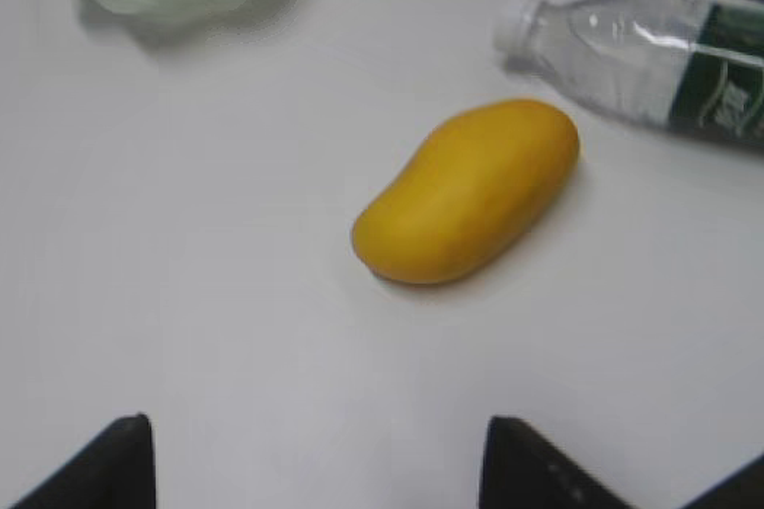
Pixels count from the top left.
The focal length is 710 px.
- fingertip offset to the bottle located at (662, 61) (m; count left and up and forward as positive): (-0.166, 0.046, 0.251)
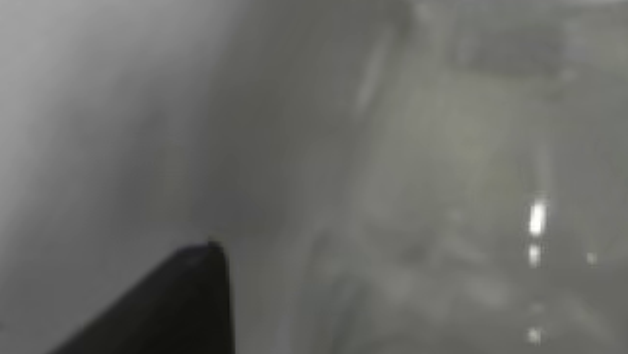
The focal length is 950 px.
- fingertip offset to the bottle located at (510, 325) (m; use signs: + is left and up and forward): (-0.006, -0.021, 0.026)
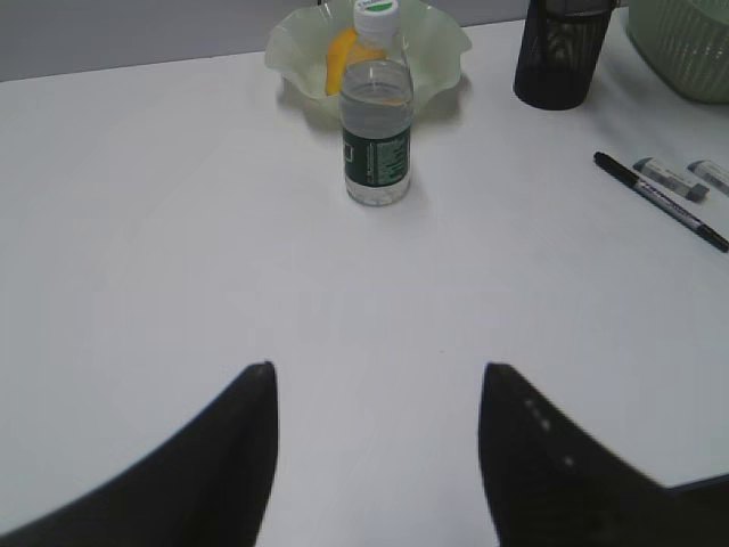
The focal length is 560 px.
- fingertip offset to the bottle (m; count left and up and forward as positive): (-0.004, 0.033, 0.337)
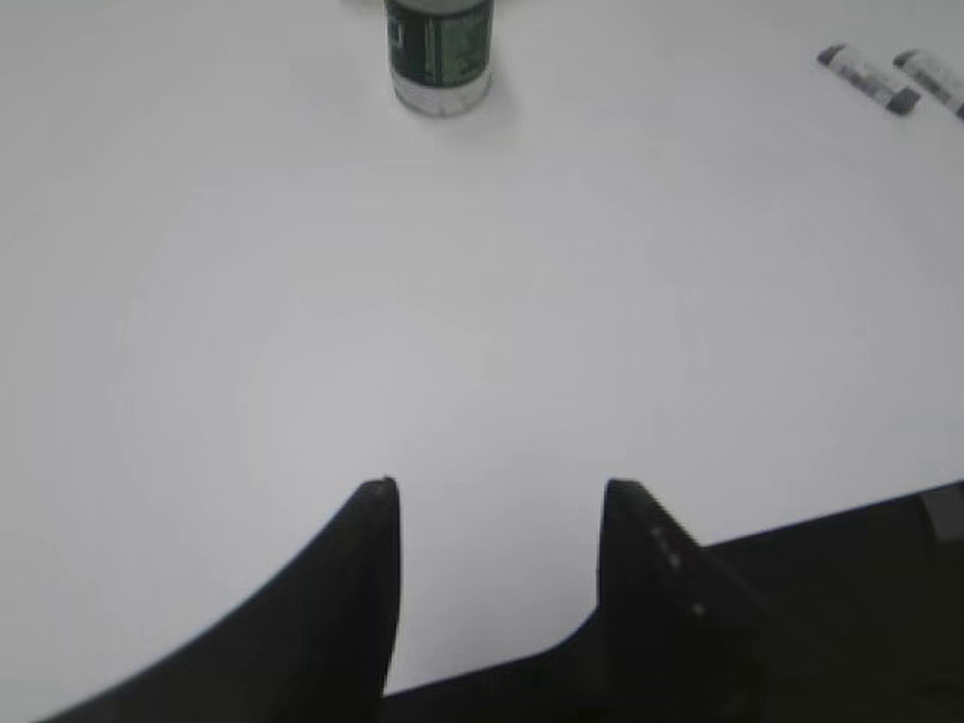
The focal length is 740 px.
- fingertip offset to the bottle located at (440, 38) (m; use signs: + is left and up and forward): (0.026, 0.078, 0.312)
